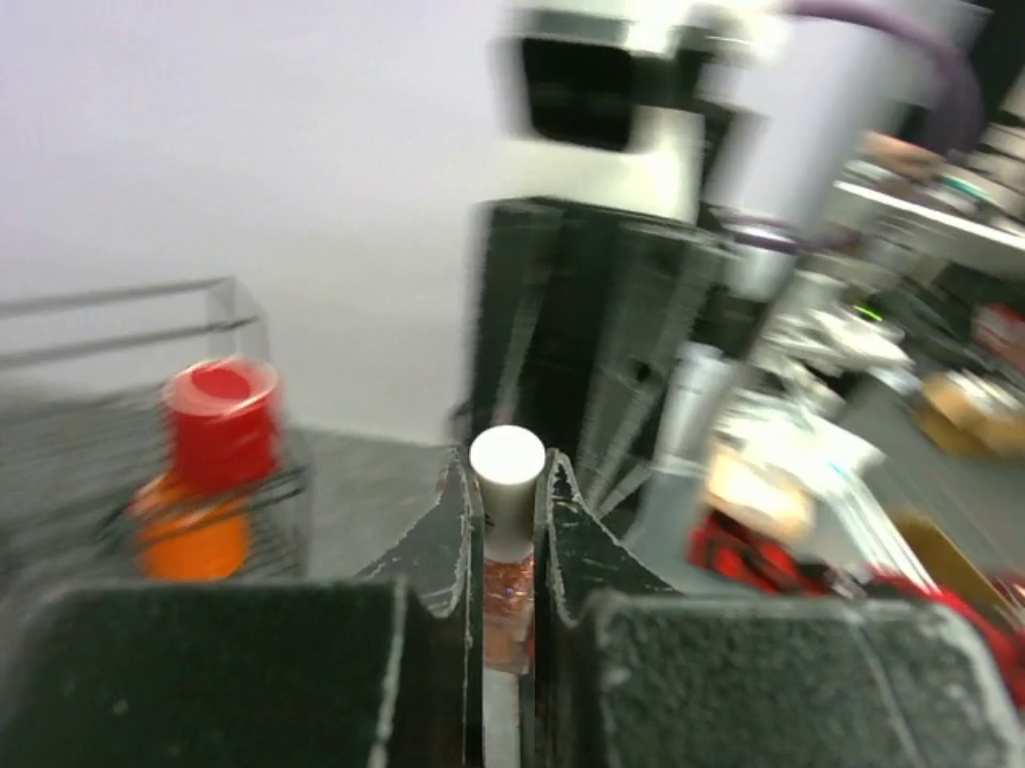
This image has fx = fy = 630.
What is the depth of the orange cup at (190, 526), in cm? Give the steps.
Real size ≈ 9.4 cm
Edges: (140, 529), (248, 524)
Apparent size = sqrt((248 - 140)^2 + (529 - 524)^2) = 108 px
Depth = focal length * real size / apparent size = 630 * 9.4 / 108 = 54.8 cm
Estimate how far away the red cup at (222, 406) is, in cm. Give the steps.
Real size ≈ 10.8 cm
Edges: (217, 360), (233, 488)
Apparent size = sqrt((233 - 217)^2 + (488 - 360)^2) = 129 px
Depth = focal length * real size / apparent size = 630 * 10.8 / 129 = 52.7 cm
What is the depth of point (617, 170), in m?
0.195
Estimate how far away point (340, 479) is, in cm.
75.8
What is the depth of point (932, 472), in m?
2.588
